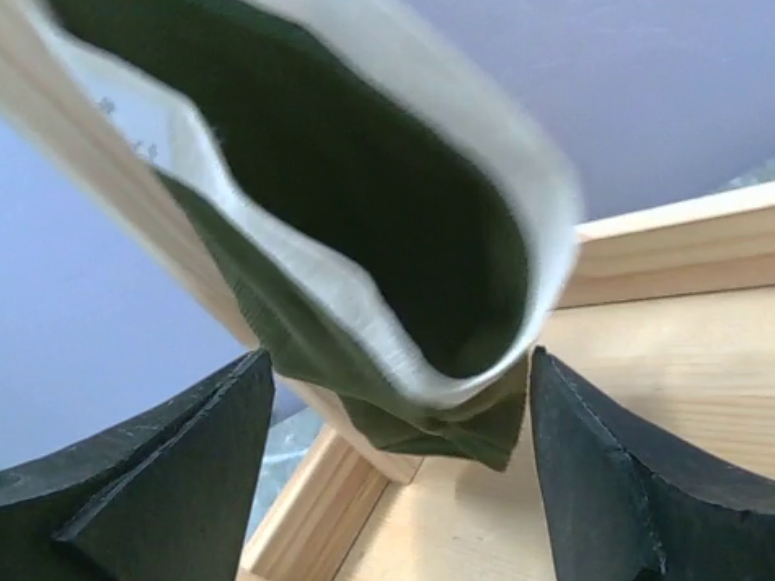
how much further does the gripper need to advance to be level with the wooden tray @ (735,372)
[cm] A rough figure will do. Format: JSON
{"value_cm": 7}

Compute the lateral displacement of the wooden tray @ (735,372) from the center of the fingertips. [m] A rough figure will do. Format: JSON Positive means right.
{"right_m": 0.14}

